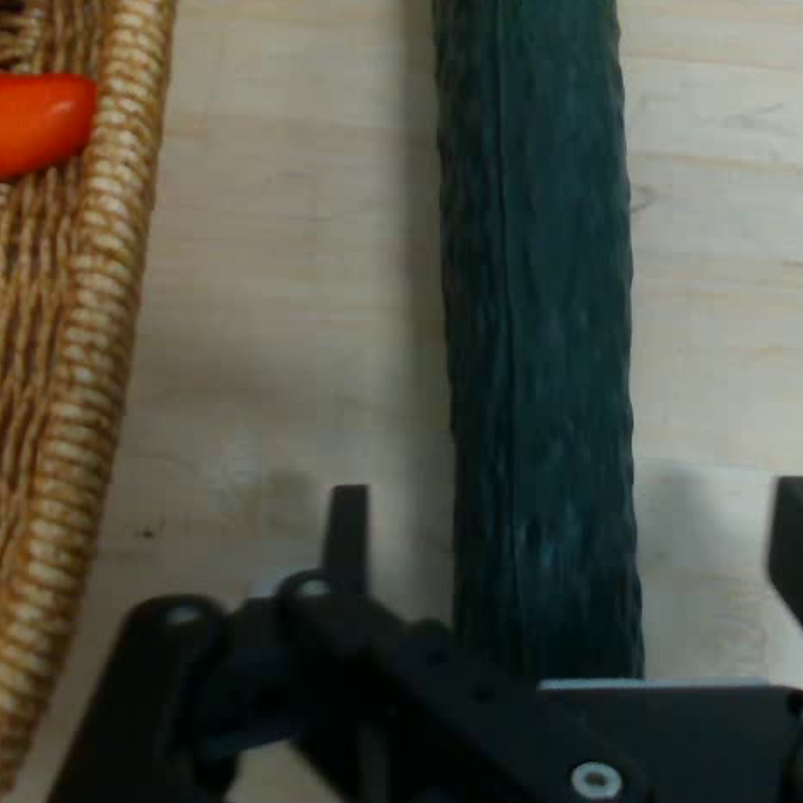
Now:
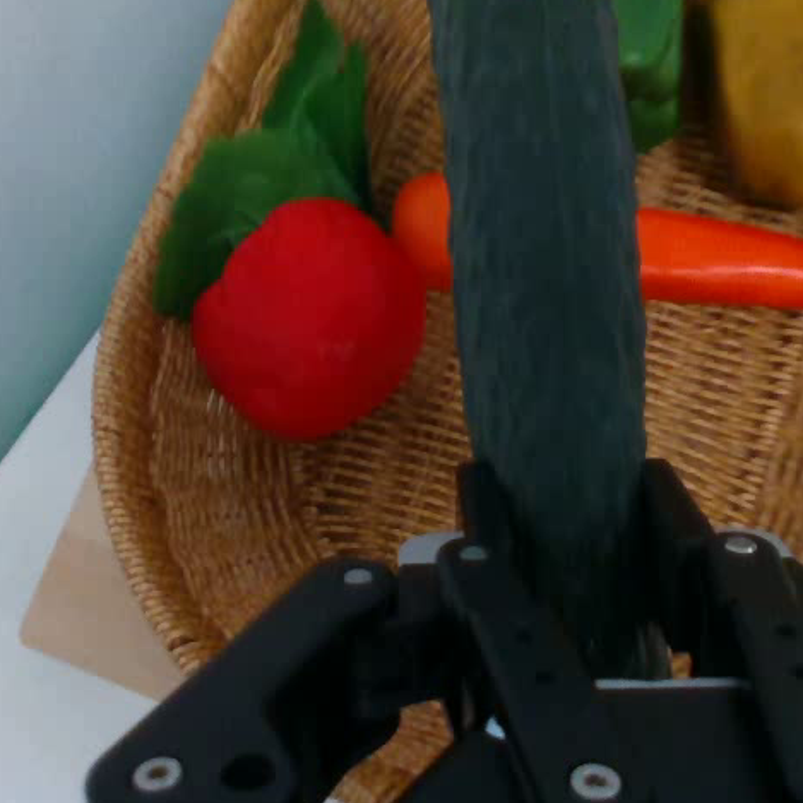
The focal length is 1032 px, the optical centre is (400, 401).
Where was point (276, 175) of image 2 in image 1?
out of view
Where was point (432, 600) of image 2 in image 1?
on the gripper
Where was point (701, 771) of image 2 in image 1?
on the gripper
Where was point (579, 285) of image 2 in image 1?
out of view
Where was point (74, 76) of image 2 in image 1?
out of view
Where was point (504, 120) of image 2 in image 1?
out of view
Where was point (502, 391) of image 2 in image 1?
out of view
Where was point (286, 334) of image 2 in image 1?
out of view
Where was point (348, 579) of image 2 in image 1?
on the gripper
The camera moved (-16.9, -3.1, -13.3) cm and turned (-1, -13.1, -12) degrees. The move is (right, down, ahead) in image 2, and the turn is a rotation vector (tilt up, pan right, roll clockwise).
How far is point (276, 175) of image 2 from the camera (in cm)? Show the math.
In image 1: out of view, so can't triangulate
Depth ≈ 36.4 cm
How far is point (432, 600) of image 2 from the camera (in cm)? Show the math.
In image 1: it moves with the camera, so can't triangulate
Depth ≈ 14.8 cm
